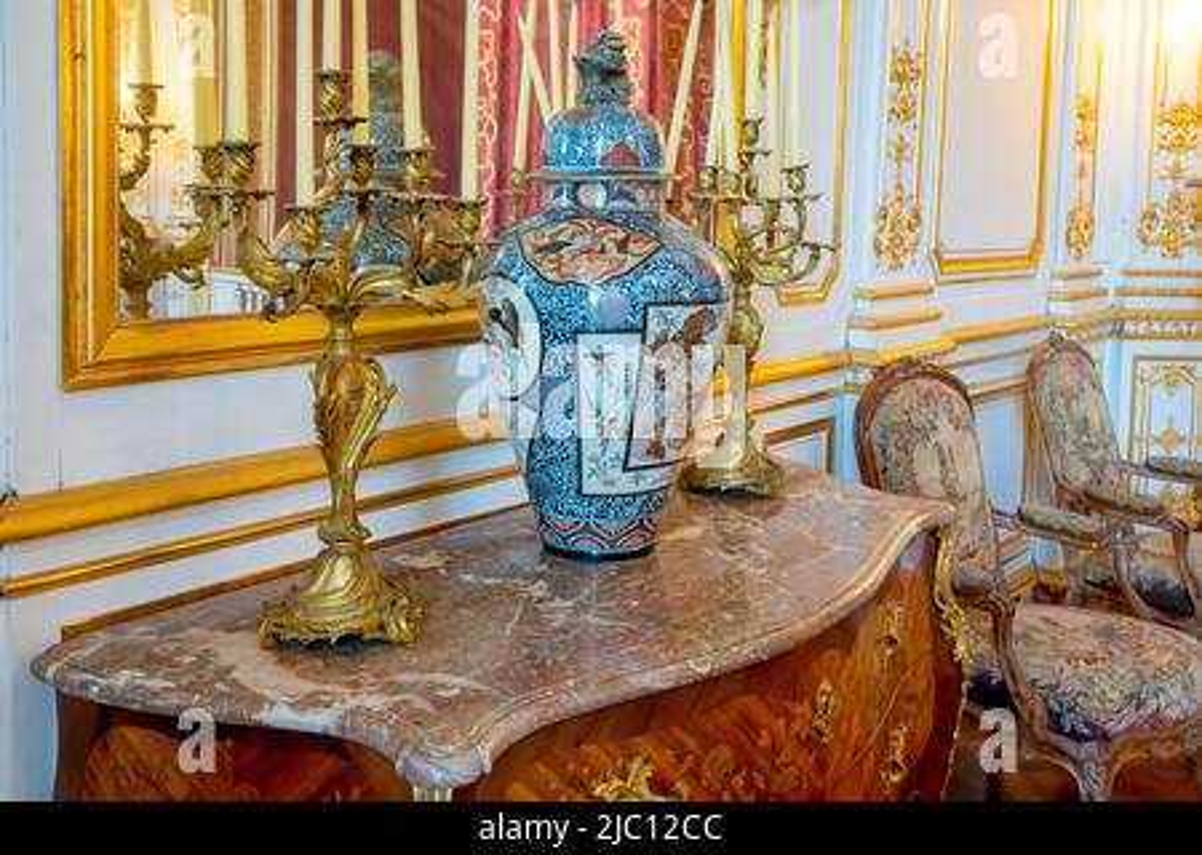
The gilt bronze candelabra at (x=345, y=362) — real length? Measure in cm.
61.4 cm

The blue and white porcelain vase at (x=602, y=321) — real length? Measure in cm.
64.0 cm

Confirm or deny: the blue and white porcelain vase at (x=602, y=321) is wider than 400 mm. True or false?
false

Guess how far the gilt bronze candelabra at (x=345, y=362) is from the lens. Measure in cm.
246.9 cm

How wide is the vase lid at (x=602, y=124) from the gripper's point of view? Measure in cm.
18.5 cm

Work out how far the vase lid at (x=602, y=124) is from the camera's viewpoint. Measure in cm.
277.3 cm

